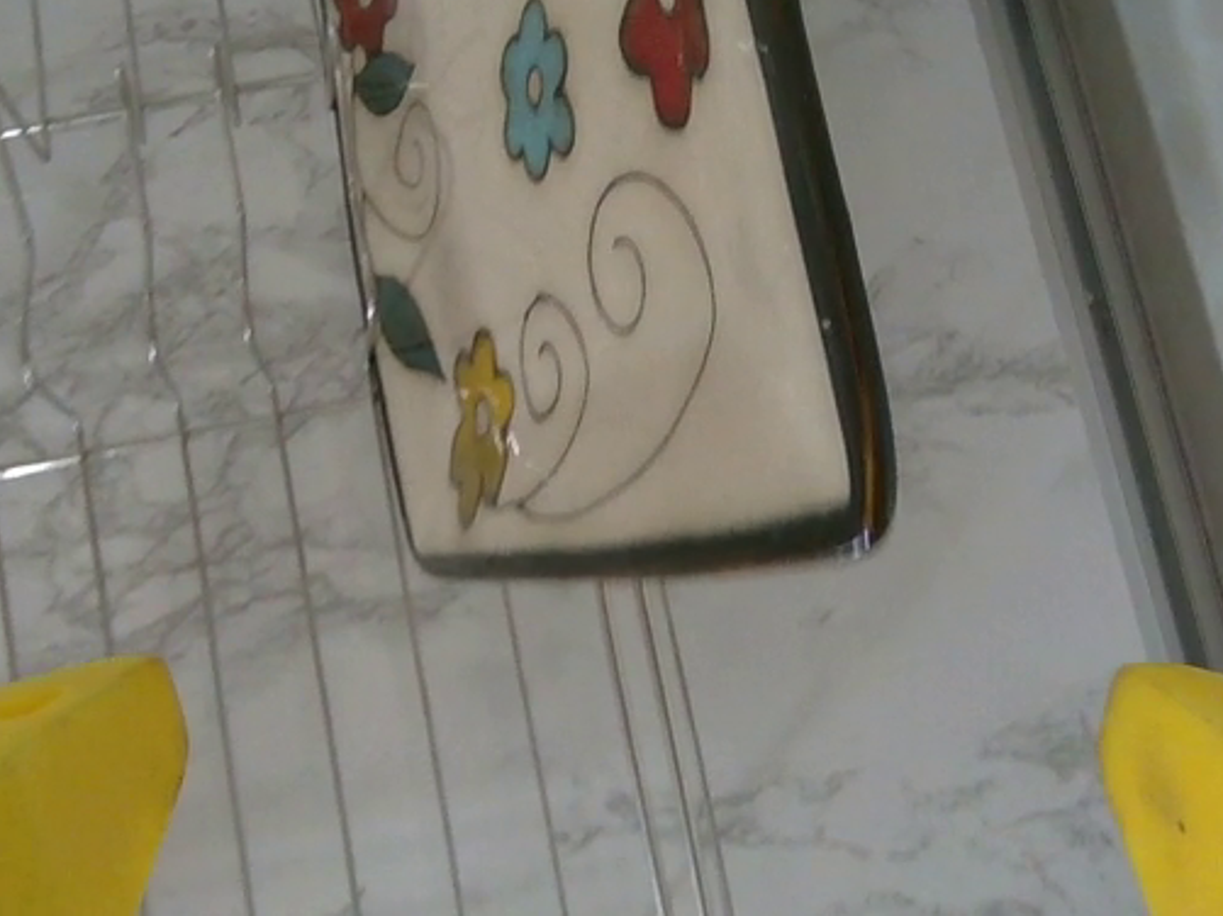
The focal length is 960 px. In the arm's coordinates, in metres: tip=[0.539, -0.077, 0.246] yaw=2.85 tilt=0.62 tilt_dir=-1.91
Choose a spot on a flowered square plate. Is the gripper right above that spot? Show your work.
Flowered square plate: pixel (627, 366)
Spot straight below the gripper: (622, 576)
Error right in the image ≈ -0.001 m
Error up in the image ≈ 0.044 m
Image right, in the arm's axes = (cos(yaw), sin(yaw)) = (cos(2.85), sin(2.85)) = (-0.958, 0.287)
Image up, in the arm's axes = (-sin(yaw), cos(yaw)) = (-0.287, -0.958)
Move = error right × image right + error up × image up = -0.001 × (-0.958, 0.287) + 0.044 × (-0.287, -0.958) = (-0.012, -0.042) m
New position = tip + move = (0.539, -0.077) + (-0.012, -0.042) = (0.527, -0.119) m
Length of the move = √((-0.012)² + (-0.042)²) = 0.044 m
Lined up (within 0.02 m)? 0.044 ≥ 0.02, so no
